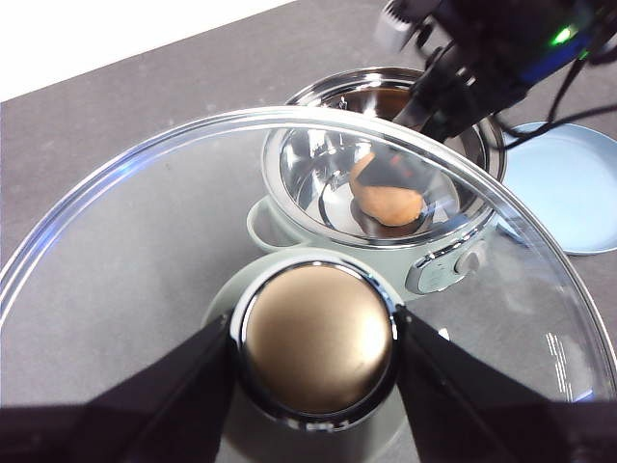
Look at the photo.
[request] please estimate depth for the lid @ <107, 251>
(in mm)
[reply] 559 mm
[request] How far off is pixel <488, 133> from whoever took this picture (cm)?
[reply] 44.1 cm
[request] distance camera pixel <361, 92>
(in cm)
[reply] 49.9 cm
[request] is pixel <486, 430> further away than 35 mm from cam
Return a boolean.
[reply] True
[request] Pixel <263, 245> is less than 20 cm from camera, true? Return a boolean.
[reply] False
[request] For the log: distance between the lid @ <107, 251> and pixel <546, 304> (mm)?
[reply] 522 mm
